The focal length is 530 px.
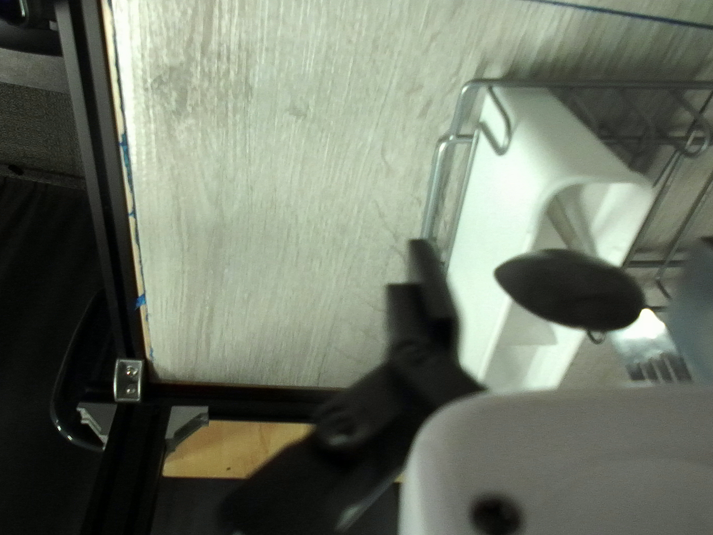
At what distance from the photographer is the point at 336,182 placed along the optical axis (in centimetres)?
30.9

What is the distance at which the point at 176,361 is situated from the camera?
404 mm

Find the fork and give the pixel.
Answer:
(658, 354)

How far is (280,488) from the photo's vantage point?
94mm

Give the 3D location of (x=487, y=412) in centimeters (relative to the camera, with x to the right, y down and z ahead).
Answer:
(2.0, 2.2, 8.1)

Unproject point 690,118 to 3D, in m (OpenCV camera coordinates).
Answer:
(0.184, -0.082, 0.299)

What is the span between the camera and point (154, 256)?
0.336 metres

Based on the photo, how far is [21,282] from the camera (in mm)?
1011

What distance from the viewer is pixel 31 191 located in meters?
1.225

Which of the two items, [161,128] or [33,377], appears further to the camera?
[33,377]

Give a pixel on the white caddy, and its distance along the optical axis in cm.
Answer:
(517, 228), 22.0 cm

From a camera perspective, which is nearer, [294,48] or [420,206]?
[294,48]

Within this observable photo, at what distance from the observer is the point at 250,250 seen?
338 mm

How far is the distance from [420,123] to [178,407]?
0.926 feet

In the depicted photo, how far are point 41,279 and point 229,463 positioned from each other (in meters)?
0.733

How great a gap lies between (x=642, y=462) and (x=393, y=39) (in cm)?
23.0

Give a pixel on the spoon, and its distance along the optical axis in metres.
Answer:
[570,287], 0.159 metres

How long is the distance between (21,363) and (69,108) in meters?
0.615

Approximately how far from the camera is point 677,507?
0.223 feet
